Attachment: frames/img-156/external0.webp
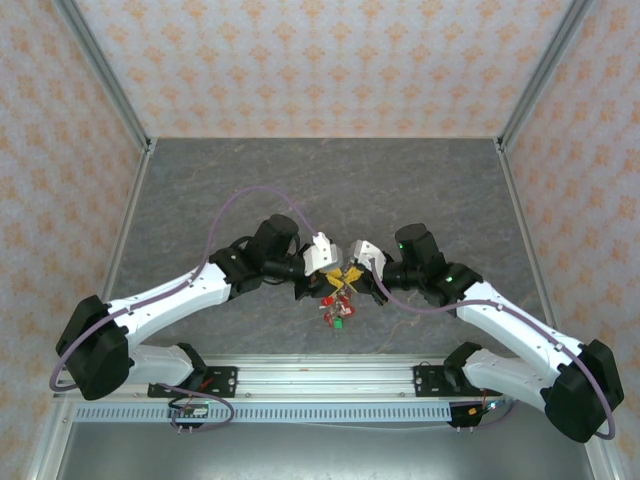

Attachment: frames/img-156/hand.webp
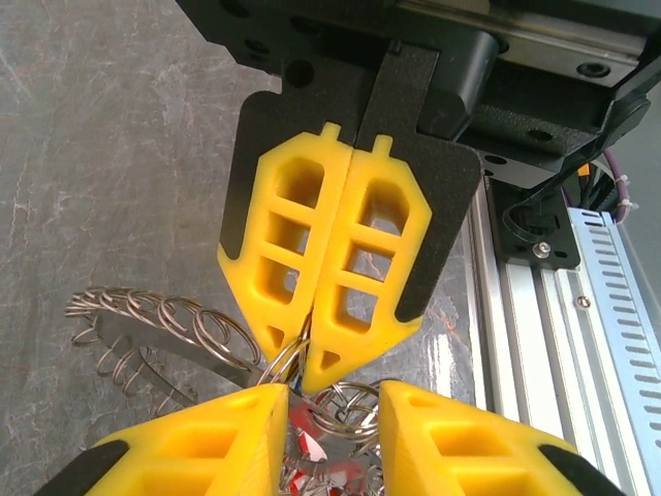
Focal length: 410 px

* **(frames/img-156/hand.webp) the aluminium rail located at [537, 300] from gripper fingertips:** 11 inches.
